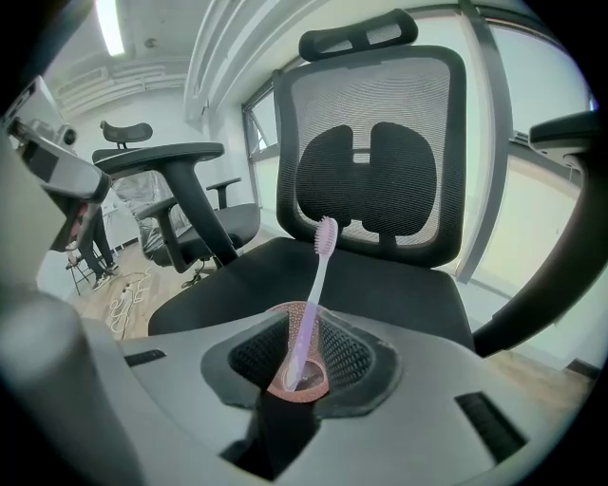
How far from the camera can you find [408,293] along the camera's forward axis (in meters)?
0.232

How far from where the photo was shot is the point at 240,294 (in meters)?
0.252

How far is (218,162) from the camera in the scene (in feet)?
7.390

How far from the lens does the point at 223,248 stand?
1.110 ft

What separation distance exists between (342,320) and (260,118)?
234.3 centimetres

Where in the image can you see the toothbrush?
[314, 289]

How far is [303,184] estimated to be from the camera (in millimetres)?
368

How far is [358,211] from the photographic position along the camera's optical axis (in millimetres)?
331

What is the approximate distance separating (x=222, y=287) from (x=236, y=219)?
463mm

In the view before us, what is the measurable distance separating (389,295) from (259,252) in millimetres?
329

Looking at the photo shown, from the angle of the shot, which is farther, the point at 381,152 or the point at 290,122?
the point at 290,122

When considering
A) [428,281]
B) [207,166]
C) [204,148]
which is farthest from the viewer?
[207,166]

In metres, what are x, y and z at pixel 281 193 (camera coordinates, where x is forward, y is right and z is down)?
(0.405, -0.063, -0.141)

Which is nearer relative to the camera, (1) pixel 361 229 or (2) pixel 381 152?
(2) pixel 381 152

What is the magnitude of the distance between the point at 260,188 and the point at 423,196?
7.492 feet

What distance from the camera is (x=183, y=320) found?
18.9cm

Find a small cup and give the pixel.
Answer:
[305,388]

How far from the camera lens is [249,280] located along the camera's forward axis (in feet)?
0.941

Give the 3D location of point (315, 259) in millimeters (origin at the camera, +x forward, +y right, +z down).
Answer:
(356, 32, 46)
